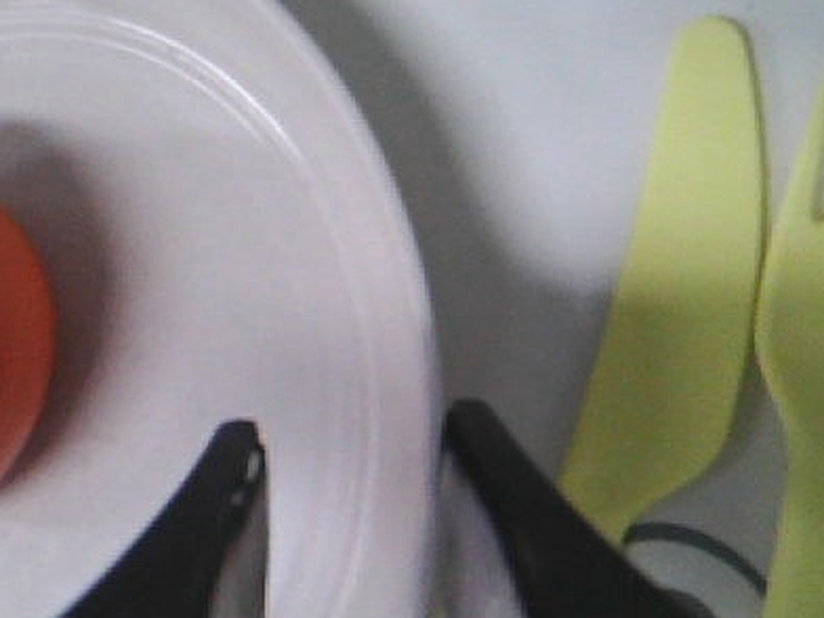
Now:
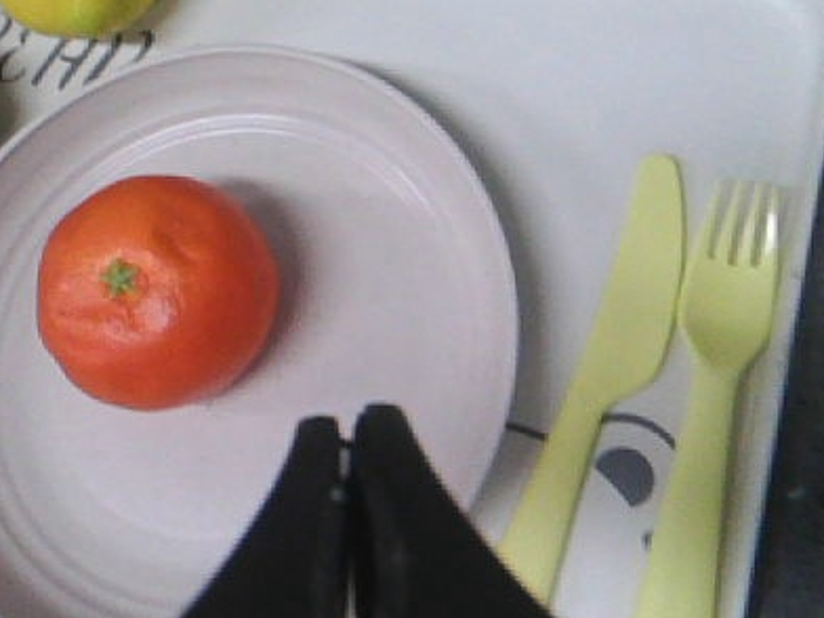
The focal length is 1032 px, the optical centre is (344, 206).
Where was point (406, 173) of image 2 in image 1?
[266, 90]
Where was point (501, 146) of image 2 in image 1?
[423, 27]
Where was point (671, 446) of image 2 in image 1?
[756, 587]
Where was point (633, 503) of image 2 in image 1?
out of view
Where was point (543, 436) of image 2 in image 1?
hidden
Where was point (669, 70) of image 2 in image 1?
out of view
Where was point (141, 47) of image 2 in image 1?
out of view
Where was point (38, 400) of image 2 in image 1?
out of view
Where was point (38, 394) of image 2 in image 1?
out of view
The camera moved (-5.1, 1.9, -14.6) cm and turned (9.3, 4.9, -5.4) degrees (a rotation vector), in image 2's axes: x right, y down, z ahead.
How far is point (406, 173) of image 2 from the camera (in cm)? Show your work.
Same point in image 1: (266, 90)
Lens distortion: small
With the camera's turn undone = (266, 90) rotated by (-9.3, -4.9, 5.4) degrees = (181, 247)
Shift in x = 181 - 406 = -225 px
Pixels from centre = 181 - 344 = -163 px
Depth = (focal length * move right - pixels from centre * move ahead) / shift = (1032 * (-5.1) - (-163) * (-14.6)) / (-225) = (-5263.2 - 2379.8) / (-225) = -7643 / (-225) = 34.0 cm
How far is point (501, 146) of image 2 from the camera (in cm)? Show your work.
Same point in image 1: (423, 27)
Lens distortion: small
With the camera's turn undone = (423, 27) rotated by (-9.3, -4.9, 5.4) degrees = (342, 200)
Shift in x = 342 - 501 = -159 px
Pixels from centre = 342 - 344 = -2 px
Depth = (focal length * move right - pixels from centre * move ahead) / shift = (1032 * (-5.1) - (-2) * (-14.6)) / (-159) = (-5263.2 - 29.2) / (-159) = -5292.4 / (-159) = 33.3 cm
